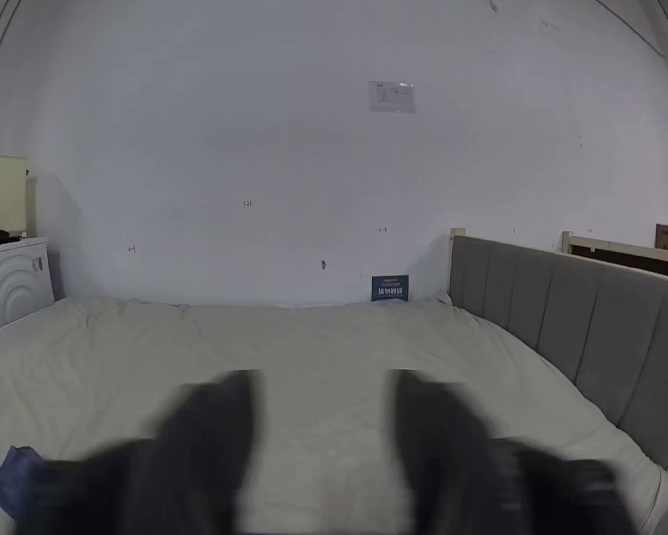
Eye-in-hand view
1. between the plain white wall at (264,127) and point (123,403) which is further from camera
the plain white wall at (264,127)
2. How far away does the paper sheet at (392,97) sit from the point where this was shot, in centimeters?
116.0cm
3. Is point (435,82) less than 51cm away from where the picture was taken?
no
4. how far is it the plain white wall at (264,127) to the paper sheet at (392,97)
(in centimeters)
61.9cm
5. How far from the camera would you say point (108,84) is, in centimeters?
101.5cm
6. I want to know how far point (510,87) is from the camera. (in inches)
45.9in
